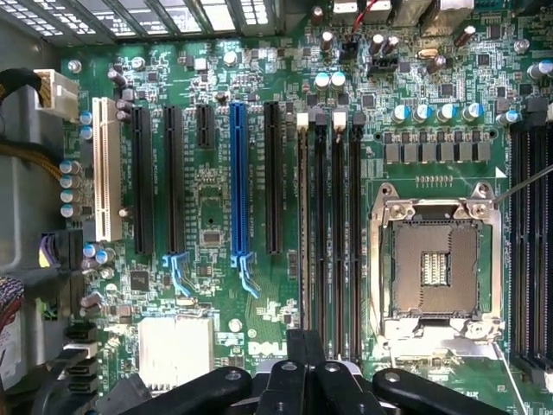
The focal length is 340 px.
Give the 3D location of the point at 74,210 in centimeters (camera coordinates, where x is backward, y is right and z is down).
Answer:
(-21.1, -12.6, -0.1)

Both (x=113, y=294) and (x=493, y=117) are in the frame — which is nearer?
(x=493, y=117)

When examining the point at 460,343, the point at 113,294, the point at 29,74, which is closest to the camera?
the point at 29,74

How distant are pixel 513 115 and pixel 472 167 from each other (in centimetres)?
3.5

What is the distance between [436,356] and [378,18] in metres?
0.205

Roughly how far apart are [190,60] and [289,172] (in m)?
0.093

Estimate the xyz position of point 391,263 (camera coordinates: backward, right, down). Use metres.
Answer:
(-0.204, 0.070, 0.031)

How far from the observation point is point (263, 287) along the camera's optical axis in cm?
21.2

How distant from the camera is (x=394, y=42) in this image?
0.190m

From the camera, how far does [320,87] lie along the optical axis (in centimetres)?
20.0

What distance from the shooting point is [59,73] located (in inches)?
8.60

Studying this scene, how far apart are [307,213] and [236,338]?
9.1cm

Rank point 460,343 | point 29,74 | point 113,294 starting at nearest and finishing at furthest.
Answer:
point 29,74, point 460,343, point 113,294

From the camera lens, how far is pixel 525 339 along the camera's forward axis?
0.199 m

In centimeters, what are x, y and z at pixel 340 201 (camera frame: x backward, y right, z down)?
(-20.4, 3.8, -0.6)

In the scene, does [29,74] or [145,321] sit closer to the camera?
[29,74]

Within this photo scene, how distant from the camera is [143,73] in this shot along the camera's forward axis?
0.213 meters

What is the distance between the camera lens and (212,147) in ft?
0.686

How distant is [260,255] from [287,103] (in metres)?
0.095

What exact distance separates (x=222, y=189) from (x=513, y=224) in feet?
0.575

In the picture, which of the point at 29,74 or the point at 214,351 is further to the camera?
the point at 214,351

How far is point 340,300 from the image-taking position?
0.206m

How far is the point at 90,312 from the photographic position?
212mm
